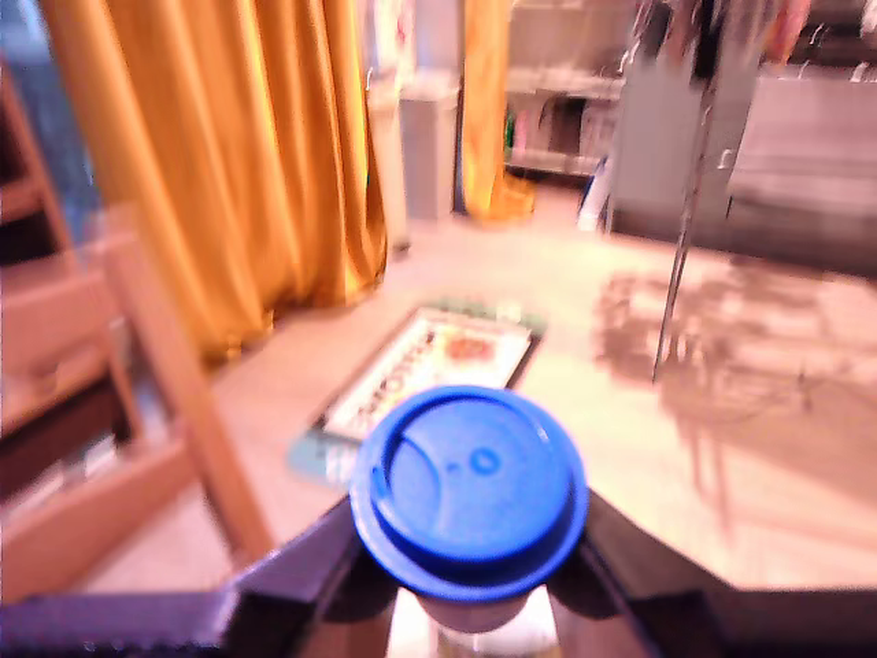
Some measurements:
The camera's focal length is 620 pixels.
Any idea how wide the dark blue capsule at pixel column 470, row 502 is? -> 3.5 centimeters.
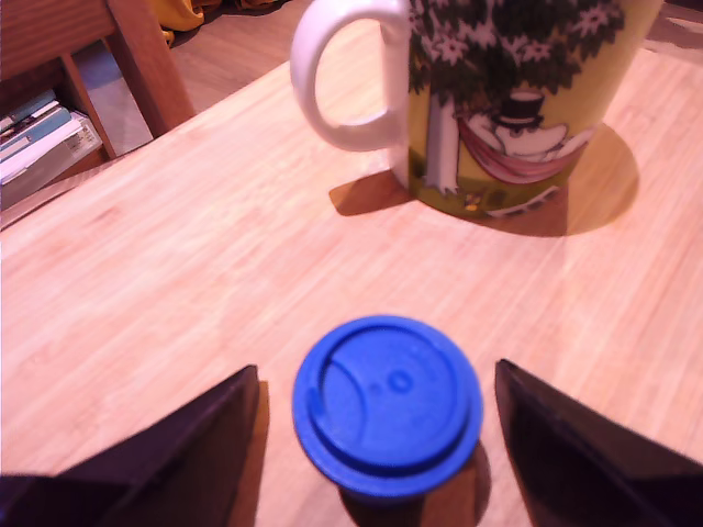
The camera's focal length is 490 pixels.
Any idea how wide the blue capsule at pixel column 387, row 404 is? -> 3.6 centimeters.
